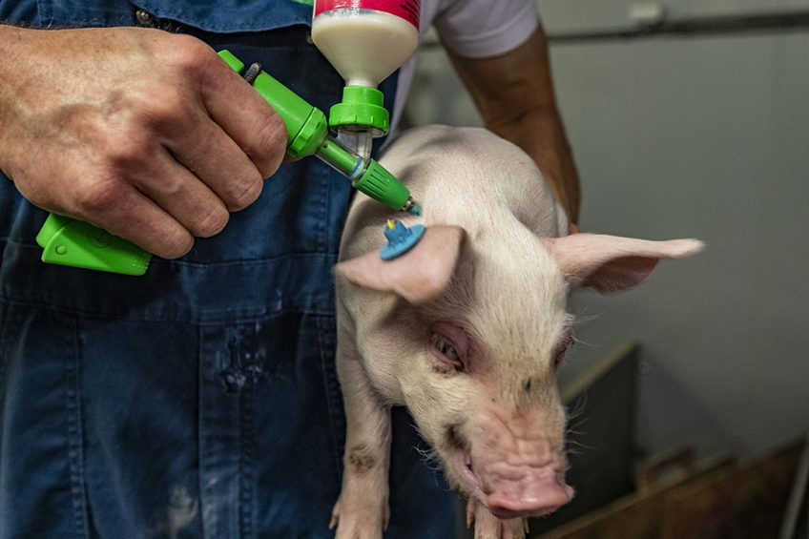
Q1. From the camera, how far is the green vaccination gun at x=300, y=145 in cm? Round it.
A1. 51 centimetres

